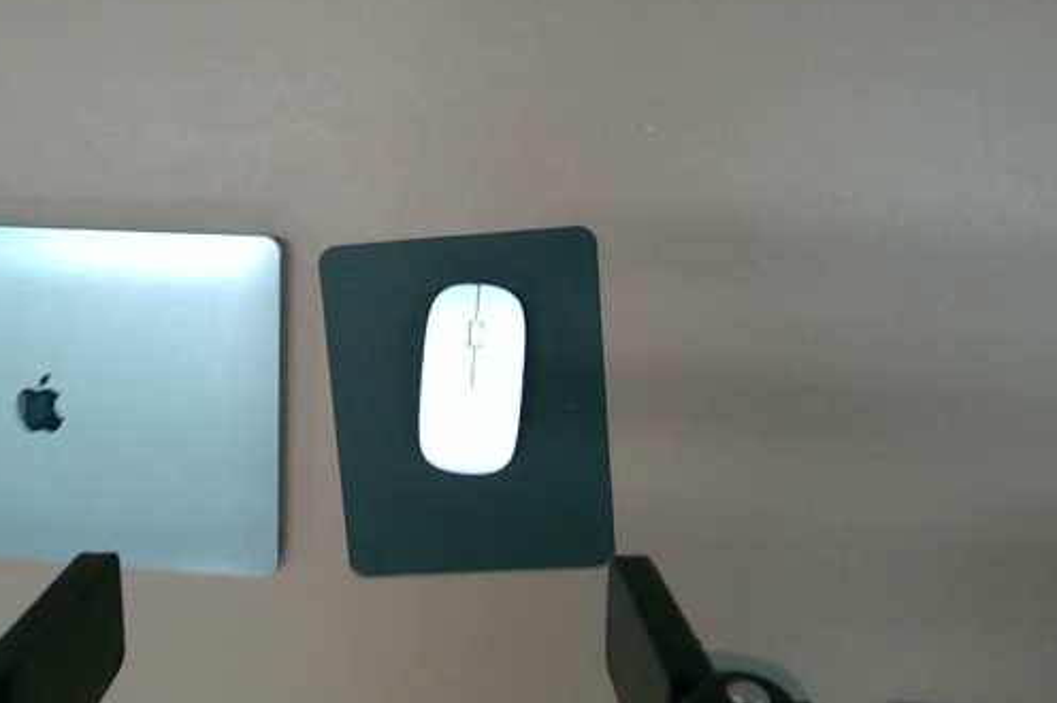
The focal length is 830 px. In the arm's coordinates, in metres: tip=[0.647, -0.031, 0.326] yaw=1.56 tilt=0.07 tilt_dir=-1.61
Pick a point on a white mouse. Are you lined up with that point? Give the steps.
White mouse: pixel (478, 329)
Where the gripper would land: (438, 345)
Offset right in the image ≈ 0.024 m
Offset up in the image ≈ 0.009 m
Image right, in the arm's axes = (cos(yaw), sin(yaw)) = (cos(1.56), sin(1.56)) = (0.011, 1.000)
Image up, in the arm's axes = (-sin(yaw), cos(yaw)) = (-1.000, 0.011)
Move = offset right * image right + offset up * image up = 0.024 * (0.011, 1.000) + 0.009 * (-1.000, 0.011) = (-0.009, 0.024) m
New position = tip + move = (0.647, -0.031) + (-0.009, 0.024) = (0.638, -0.007) m
Distance to move = sqrt((-0.009)^2 + 0.024^2) = 0.026 m
Lined up (within 0.02 m)? 0.026 >= 0.02, so no
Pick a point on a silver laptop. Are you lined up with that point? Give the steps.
Silver laptop: pixel (33, 393)
Where the gripper would land: (438, 345)
Offset right in the image ≈ -0.251 m
Offset up in the image ≈ -0.029 m
Image right, in the arm's axes = (cos(yaw), sin(yaw)) = (cos(1.56), sin(1.56)) = (0.011, 1.000)
Image up, in the arm's axes = (-sin(yaw), cos(yaw)) = (-1.000, 0.011)
Move = offset right * image right + offset up * image up = -0.251 * (0.011, 1.000) + (-0.029) * (-1.000, 0.011) = (0.026, -0.251) m
New position = tip + move = (0.647, -0.031) + (0.026, -0.251) = (0.673, -0.282) m
Distance to move = sqrt(0.026^2 + (-0.251)^2) = 0.252 m
Lined up (within 0.02 m)? 0.252 >= 0.02, so no
